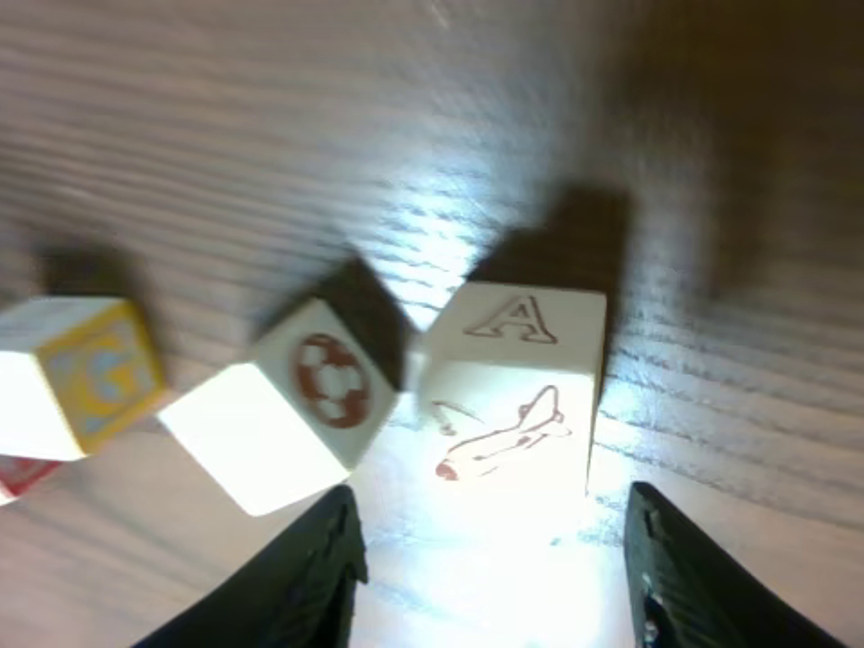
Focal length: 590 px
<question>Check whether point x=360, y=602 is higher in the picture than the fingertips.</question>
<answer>Nope.</answer>
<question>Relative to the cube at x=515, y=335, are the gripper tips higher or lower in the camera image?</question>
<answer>Lower.</answer>
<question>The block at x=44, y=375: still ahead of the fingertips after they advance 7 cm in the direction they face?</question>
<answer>Nope.</answer>
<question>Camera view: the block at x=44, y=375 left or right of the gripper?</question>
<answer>left</answer>
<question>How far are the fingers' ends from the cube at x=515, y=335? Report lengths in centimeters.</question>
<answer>3.4</answer>
